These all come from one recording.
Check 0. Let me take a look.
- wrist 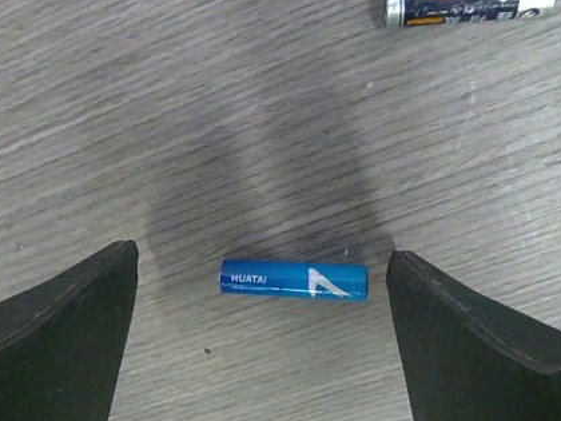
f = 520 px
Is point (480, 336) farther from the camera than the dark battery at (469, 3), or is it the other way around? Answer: the dark battery at (469, 3)
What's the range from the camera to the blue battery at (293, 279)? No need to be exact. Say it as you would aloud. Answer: fifteen centimetres
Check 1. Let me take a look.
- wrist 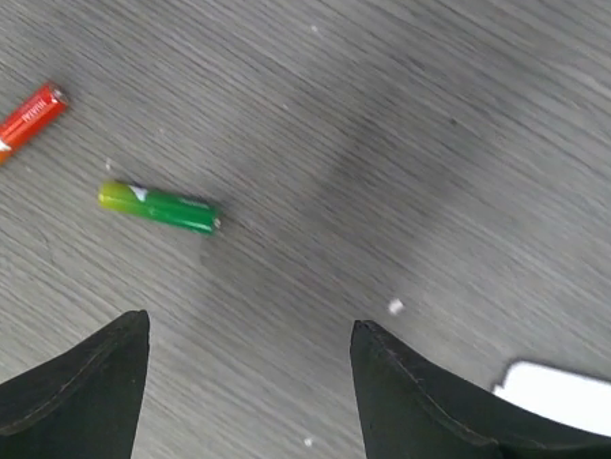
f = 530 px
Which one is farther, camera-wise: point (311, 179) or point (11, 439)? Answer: point (311, 179)
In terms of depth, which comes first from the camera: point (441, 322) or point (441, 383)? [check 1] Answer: point (441, 383)
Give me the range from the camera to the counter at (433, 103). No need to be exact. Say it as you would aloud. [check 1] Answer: eighteen centimetres
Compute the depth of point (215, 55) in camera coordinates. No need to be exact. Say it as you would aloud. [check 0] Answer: fifteen centimetres
